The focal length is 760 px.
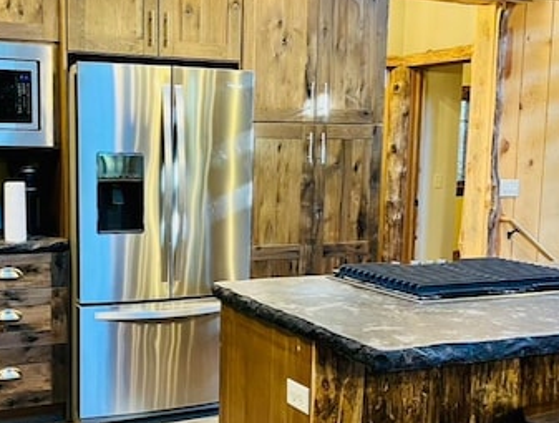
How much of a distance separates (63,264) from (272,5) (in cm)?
174

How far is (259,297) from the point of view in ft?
7.59

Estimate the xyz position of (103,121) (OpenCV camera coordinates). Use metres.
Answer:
(-0.82, -0.42, 3.47)

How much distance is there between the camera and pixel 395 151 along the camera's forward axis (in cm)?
648

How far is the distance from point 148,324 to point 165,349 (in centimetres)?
16

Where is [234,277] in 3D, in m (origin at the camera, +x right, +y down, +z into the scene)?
(-0.23, 0.34, 3.87)

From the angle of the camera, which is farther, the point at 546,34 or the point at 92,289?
the point at 546,34

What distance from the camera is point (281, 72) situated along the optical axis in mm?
4080

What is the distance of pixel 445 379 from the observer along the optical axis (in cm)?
219

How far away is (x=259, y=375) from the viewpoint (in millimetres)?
2313

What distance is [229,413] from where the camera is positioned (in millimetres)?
2527

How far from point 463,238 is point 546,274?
2.72 meters

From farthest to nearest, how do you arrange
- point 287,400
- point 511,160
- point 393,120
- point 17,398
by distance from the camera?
1. point 393,120
2. point 511,160
3. point 17,398
4. point 287,400

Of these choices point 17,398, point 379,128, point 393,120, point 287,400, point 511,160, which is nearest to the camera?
point 287,400

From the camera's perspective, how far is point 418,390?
84.7 inches

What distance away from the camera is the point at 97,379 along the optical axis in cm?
356

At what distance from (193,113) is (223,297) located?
148 centimetres

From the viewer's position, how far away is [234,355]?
97.4 inches

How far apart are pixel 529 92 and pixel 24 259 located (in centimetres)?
341

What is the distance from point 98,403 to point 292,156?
1.64 metres

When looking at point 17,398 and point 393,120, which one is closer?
point 17,398

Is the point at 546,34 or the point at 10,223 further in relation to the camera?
the point at 546,34

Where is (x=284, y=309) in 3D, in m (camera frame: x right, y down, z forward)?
(0.01, 0.28, 2.15)
